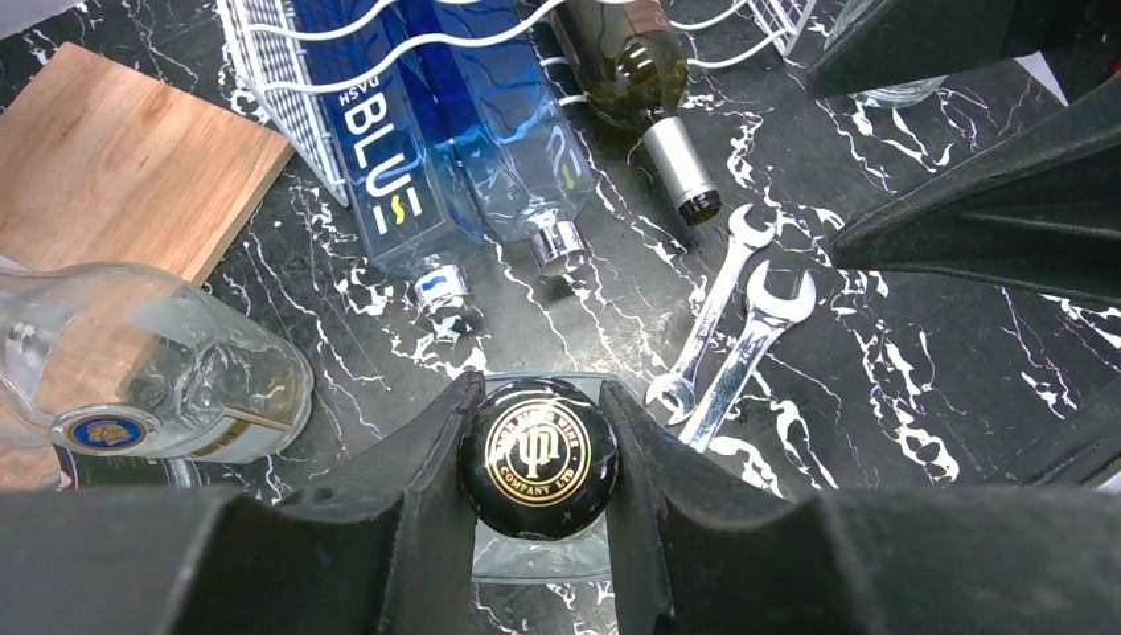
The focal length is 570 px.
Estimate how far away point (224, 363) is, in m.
0.279
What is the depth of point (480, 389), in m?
0.136
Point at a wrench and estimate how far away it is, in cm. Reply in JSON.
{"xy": [670, 386], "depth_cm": 37.9}
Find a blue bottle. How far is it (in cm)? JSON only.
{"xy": [406, 185], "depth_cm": 34.4}
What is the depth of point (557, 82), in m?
0.453
